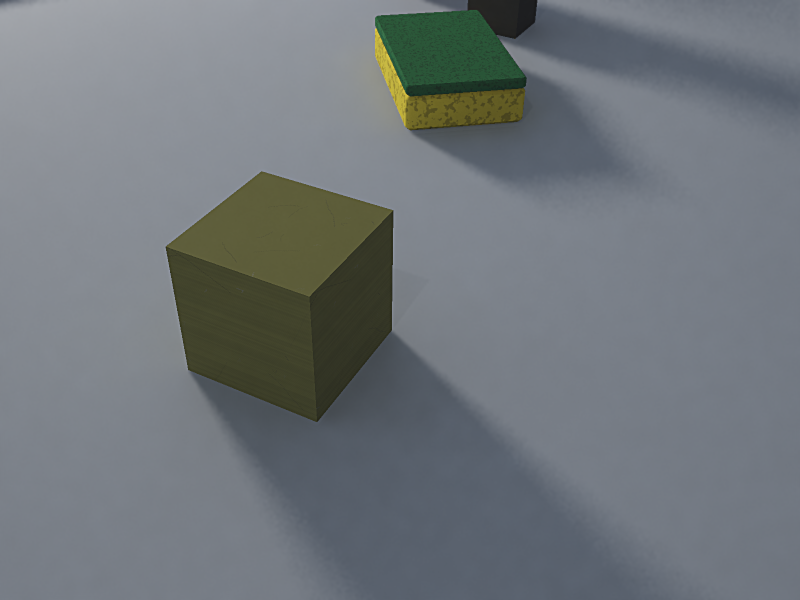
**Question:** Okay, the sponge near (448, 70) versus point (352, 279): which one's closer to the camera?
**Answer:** point (352, 279)

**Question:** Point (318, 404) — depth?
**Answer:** about 0.292m

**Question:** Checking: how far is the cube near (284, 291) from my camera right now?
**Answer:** about 0.266m

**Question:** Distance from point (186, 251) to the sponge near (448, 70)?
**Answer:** about 0.227m

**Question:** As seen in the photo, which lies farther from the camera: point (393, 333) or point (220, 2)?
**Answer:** point (220, 2)

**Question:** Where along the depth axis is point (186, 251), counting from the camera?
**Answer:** about 0.279m

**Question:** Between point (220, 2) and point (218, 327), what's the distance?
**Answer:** about 0.379m

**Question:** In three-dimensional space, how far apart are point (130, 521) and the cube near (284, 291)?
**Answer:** about 0.083m

